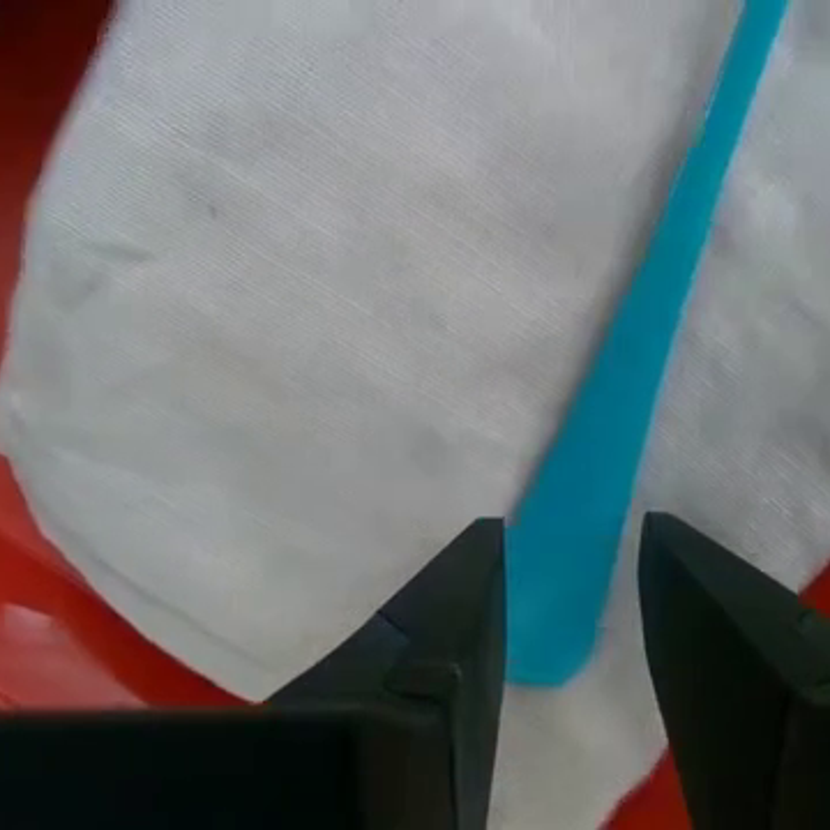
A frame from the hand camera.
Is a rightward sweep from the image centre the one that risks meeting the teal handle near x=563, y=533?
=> yes
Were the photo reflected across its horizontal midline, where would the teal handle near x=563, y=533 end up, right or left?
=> right
